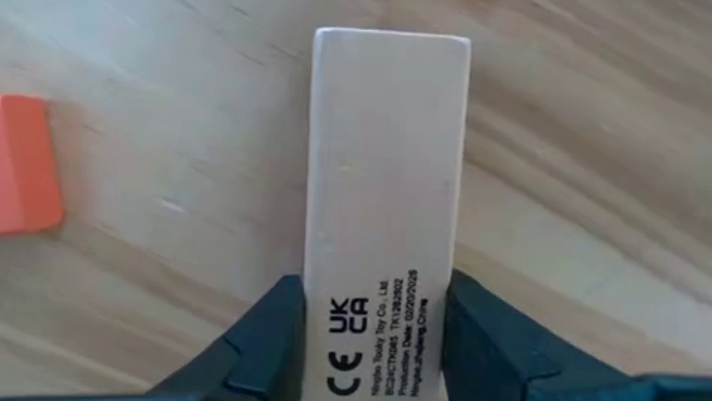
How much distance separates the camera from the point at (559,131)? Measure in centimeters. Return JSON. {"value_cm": 11.0}
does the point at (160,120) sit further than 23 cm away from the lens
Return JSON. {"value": false}
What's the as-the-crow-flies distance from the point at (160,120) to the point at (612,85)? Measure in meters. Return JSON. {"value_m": 0.100}
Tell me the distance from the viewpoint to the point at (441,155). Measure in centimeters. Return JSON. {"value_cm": 9.0}
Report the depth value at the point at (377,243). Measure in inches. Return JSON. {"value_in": 3.5}
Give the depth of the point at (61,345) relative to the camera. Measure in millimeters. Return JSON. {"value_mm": 114}
